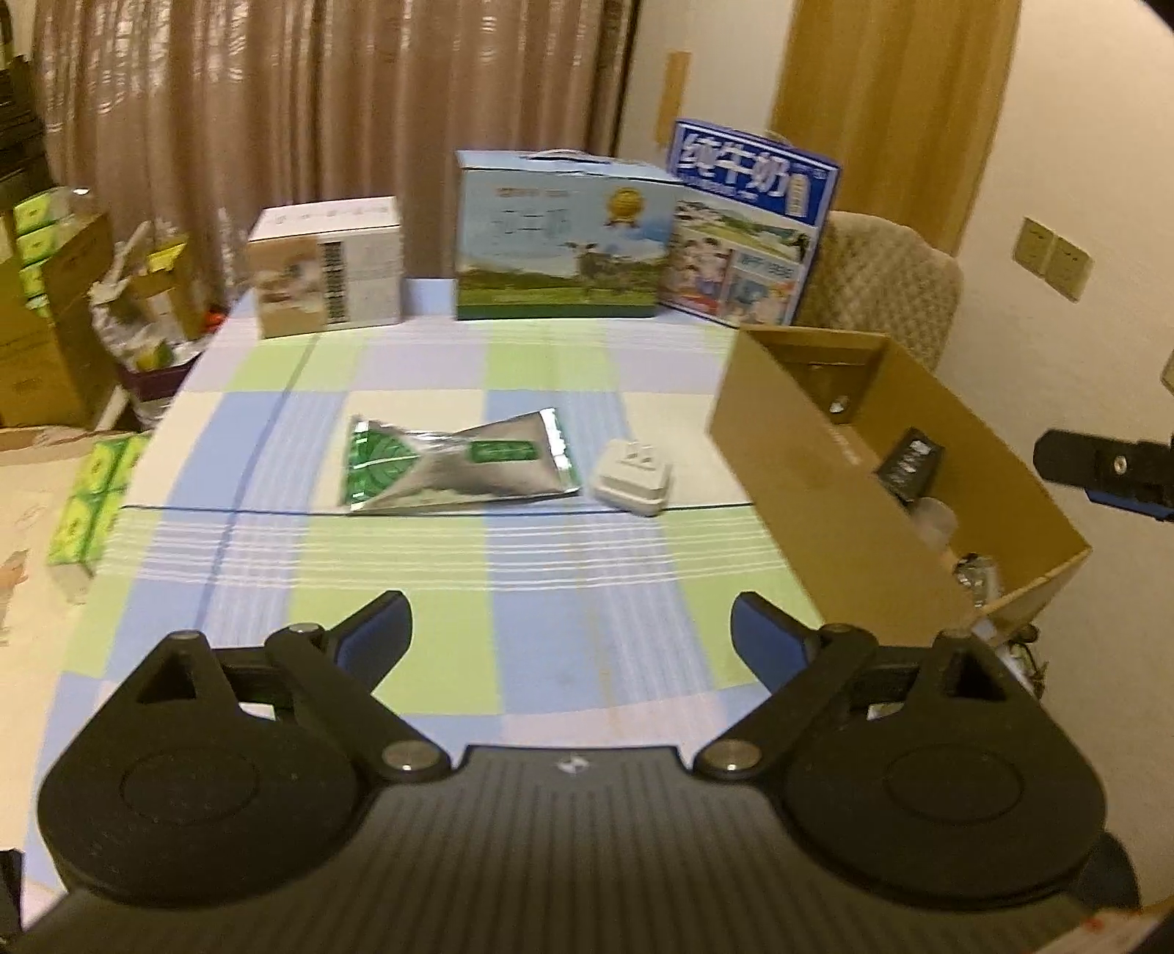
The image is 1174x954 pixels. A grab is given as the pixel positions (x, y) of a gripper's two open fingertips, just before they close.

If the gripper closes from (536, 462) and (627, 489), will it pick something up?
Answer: No

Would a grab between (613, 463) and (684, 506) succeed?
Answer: No

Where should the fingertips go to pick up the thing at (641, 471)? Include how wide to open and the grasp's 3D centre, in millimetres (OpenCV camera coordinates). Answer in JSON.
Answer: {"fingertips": [[584, 470], [677, 494]], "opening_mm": 83, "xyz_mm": [48, 10, 480]}

